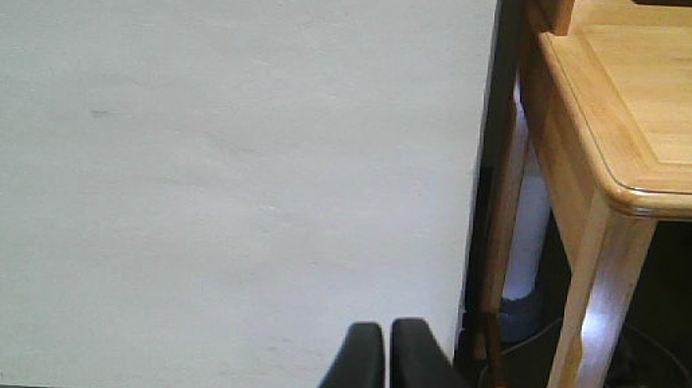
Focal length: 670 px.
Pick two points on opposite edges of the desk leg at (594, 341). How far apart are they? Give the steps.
True span ≈ 4.7 cm
Edges: (562, 331), (613, 347)
Span in the image = √((613 - 562)² + (347 - 331)²) = 53 px
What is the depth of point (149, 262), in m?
0.931
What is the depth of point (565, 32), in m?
0.729
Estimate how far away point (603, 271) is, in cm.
55.4
